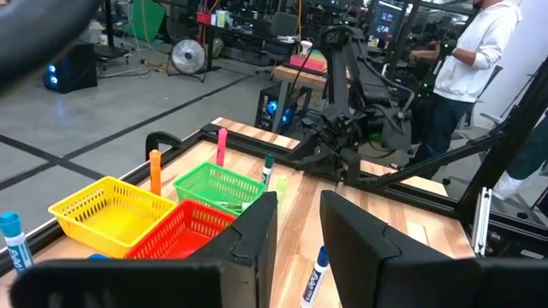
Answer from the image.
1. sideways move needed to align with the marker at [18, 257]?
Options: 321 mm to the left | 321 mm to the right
321 mm to the left
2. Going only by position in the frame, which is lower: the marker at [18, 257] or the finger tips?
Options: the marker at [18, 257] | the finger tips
the marker at [18, 257]
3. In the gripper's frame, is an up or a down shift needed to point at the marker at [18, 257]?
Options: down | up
down
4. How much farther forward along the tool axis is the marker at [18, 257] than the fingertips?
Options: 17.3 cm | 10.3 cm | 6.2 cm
17.3 cm
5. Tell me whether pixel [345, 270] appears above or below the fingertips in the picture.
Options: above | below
below
